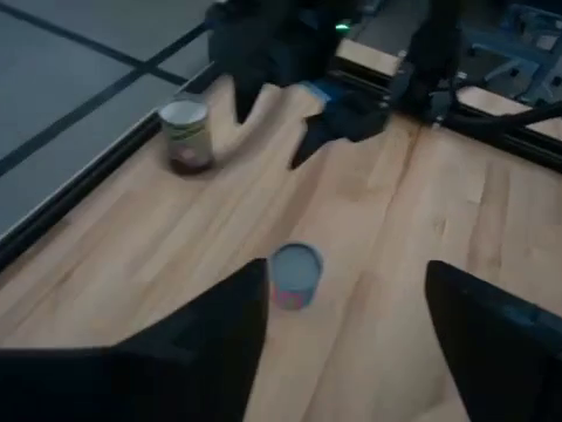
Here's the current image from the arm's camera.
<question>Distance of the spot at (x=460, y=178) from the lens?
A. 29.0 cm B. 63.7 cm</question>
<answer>B</answer>
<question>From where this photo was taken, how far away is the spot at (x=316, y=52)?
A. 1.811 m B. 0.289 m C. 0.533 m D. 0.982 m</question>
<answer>B</answer>
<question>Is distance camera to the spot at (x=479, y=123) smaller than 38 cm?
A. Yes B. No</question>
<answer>B</answer>
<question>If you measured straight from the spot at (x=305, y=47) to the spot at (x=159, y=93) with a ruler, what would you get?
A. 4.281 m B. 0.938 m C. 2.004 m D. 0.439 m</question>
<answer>C</answer>
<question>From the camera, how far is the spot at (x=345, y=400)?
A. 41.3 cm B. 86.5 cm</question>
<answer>A</answer>
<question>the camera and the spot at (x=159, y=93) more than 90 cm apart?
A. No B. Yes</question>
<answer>B</answer>
